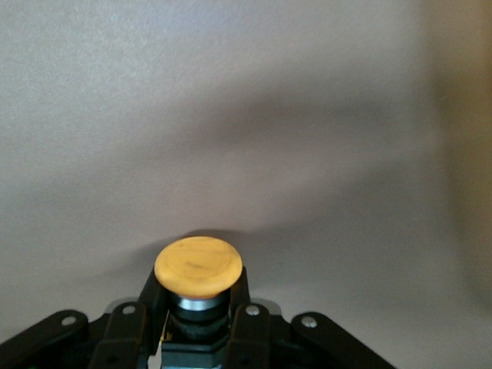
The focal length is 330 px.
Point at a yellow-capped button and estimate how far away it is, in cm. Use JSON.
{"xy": [197, 267], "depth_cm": 13.9}
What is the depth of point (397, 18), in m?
0.140
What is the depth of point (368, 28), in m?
0.142
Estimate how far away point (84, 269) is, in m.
0.181
